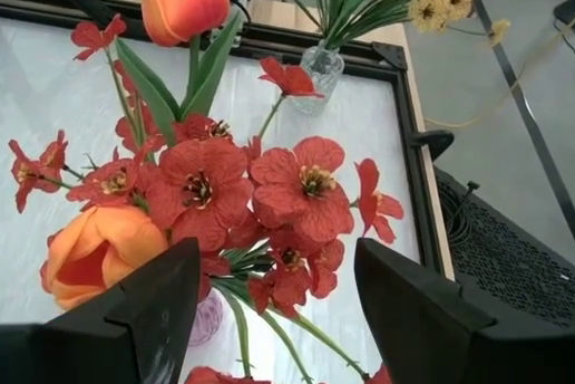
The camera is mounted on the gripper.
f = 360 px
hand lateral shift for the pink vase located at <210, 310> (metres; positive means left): +0.05
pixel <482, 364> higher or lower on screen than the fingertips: lower
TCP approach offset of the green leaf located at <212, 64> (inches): 3
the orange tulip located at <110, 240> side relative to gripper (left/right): left
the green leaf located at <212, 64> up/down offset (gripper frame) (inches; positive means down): -2
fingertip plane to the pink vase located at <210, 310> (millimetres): 225
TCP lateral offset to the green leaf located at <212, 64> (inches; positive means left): +1
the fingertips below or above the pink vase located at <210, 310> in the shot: above
